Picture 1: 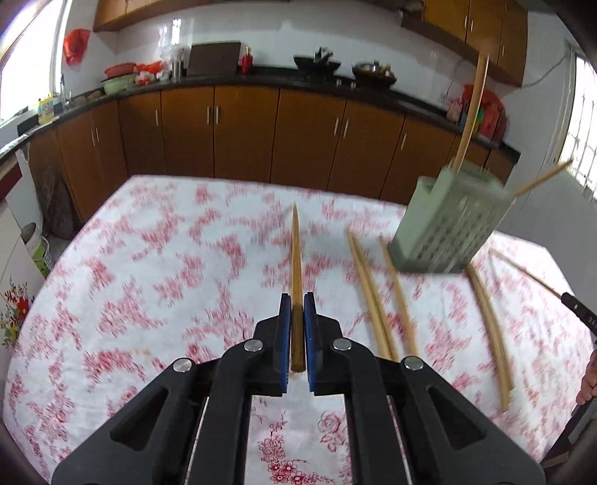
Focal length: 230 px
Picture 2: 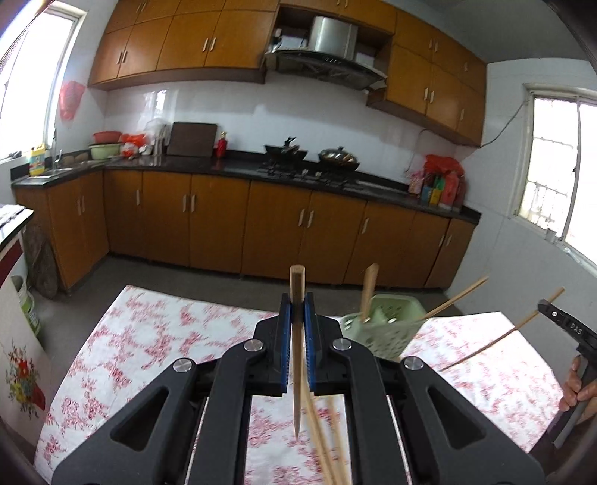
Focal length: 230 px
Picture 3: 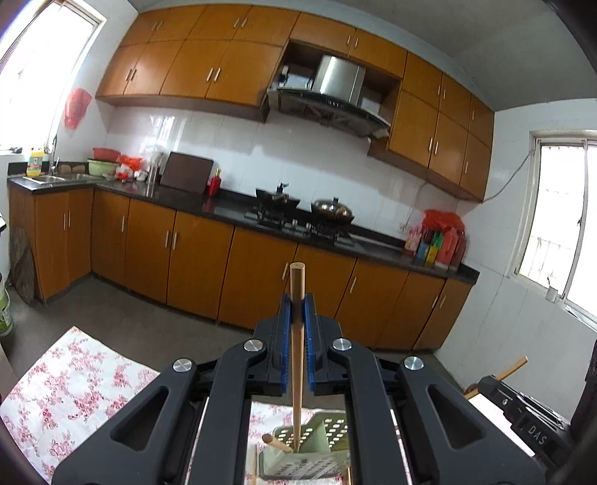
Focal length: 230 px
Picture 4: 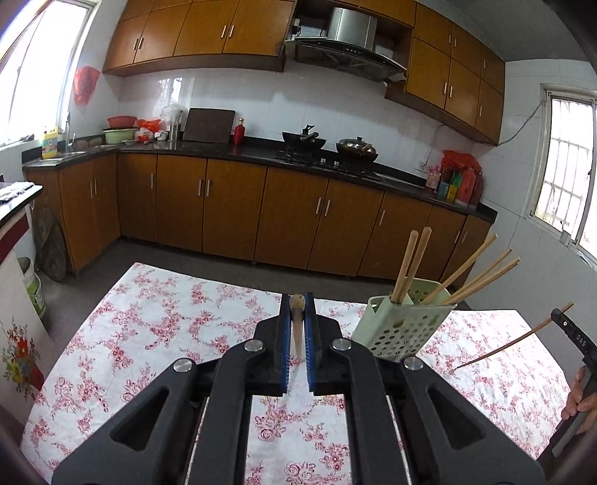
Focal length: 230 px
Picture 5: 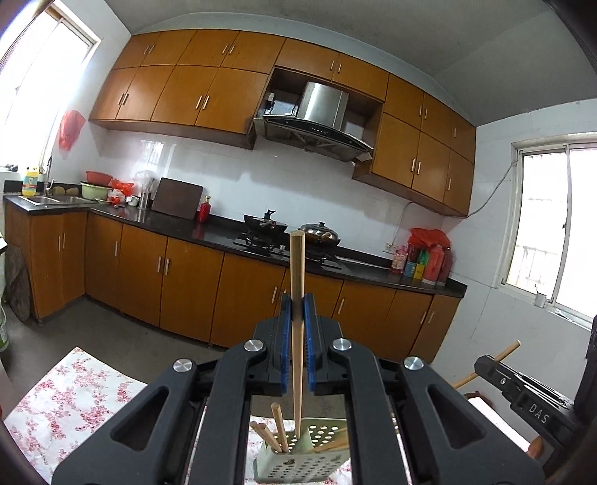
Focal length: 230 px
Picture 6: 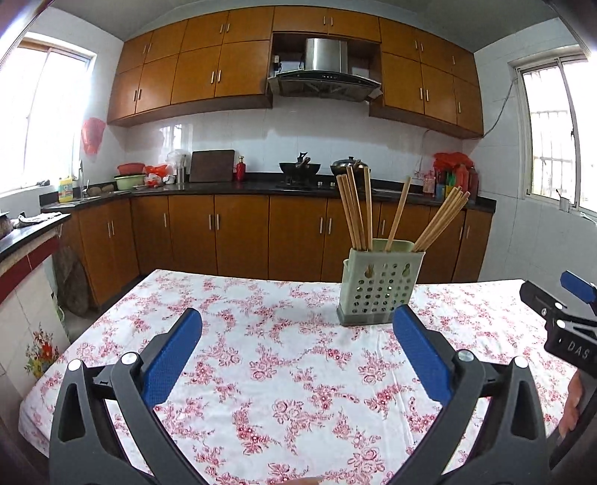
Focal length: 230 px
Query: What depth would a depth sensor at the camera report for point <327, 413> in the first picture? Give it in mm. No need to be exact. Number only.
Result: 139
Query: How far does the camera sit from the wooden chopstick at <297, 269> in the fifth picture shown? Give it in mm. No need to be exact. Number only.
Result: 108
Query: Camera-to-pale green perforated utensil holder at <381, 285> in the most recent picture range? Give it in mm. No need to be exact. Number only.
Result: 355
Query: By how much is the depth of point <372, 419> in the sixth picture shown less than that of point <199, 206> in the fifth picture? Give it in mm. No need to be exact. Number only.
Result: 1569
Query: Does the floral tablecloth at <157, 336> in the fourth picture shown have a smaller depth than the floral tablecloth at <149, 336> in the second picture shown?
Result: yes
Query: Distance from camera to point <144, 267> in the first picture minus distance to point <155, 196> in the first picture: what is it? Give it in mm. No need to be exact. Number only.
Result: -97
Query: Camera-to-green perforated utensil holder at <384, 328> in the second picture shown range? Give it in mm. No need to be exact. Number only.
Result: 295
